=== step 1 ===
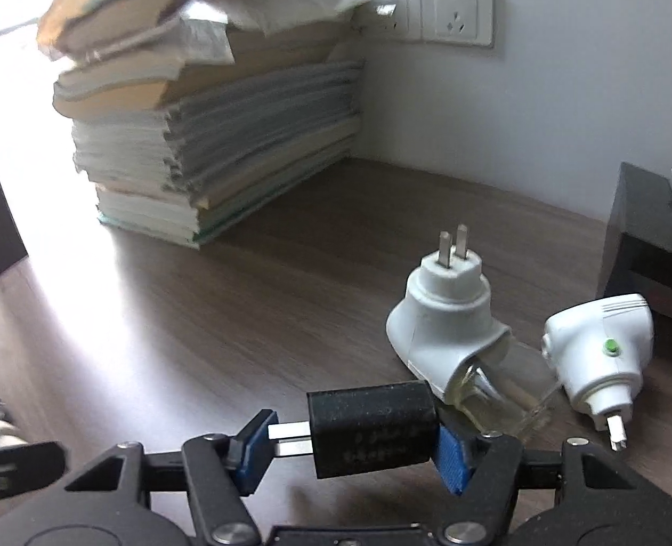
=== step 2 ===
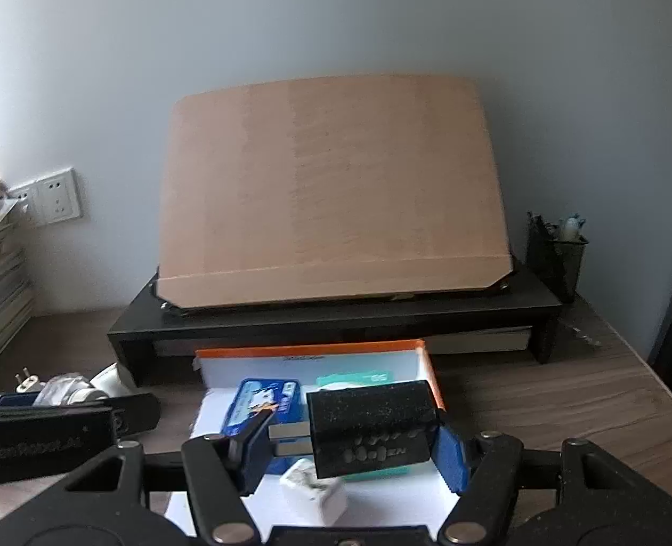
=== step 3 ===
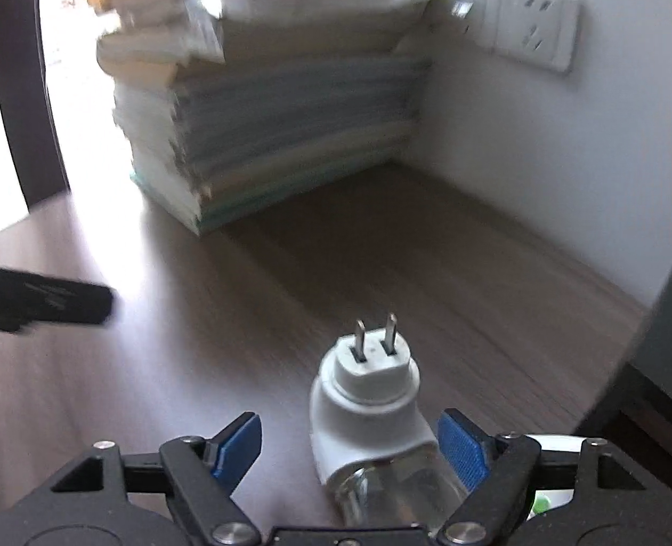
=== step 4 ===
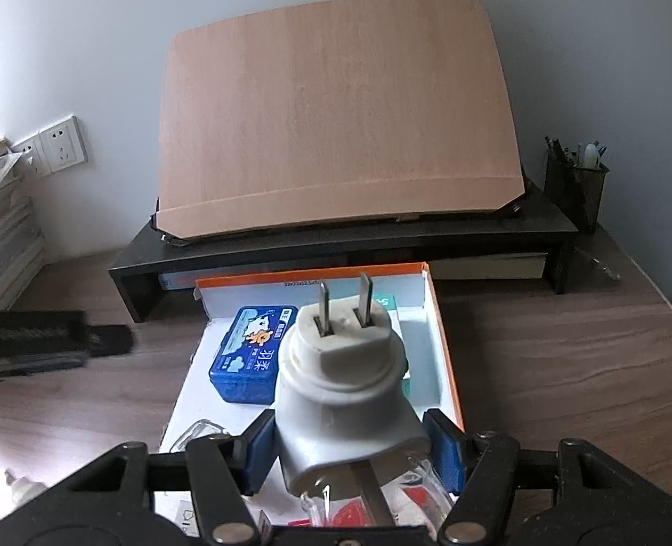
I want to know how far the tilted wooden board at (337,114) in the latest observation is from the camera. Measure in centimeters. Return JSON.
{"answer_cm": 38.9}

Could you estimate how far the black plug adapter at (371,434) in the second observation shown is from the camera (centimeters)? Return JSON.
{"answer_cm": 11.0}

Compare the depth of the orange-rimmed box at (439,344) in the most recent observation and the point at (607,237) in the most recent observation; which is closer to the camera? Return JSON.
{"answer": "orange-rimmed box at (439,344) in the most recent observation"}

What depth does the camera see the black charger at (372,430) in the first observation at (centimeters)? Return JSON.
{"answer_cm": 10.9}

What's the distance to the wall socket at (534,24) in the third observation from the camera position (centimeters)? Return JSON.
{"answer_cm": 29.0}

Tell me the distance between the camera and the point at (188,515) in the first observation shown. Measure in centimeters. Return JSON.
{"answer_cm": 14.2}

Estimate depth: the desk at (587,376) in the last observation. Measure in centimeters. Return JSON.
{"answer_cm": 28.2}

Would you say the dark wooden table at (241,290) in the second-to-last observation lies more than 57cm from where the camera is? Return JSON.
{"answer": false}

